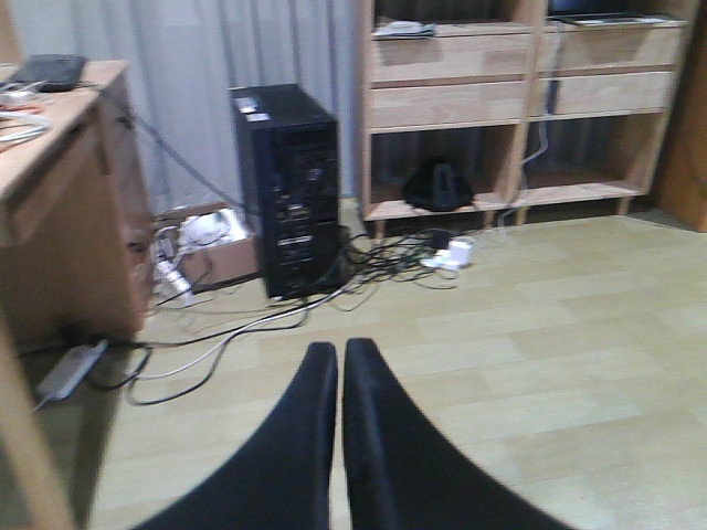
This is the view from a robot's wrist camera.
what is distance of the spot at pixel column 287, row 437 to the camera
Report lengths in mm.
79

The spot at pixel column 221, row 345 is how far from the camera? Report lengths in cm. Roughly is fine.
161

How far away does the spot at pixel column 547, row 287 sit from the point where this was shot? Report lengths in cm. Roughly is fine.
185

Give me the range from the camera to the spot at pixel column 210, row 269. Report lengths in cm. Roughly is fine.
182

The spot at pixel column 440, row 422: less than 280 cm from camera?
yes

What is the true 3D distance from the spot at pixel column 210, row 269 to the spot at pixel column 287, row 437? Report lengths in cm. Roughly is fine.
180

